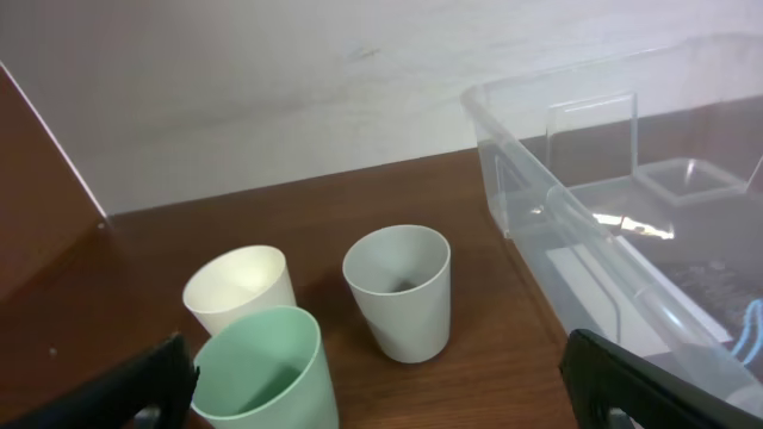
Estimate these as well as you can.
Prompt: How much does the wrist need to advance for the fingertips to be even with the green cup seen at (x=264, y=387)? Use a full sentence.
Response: The fingertips would come level with the green cup seen at (x=264, y=387) after a forward move of 118 mm.

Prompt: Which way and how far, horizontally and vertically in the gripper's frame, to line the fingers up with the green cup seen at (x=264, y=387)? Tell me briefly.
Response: Move 82 mm left and 154 mm down.

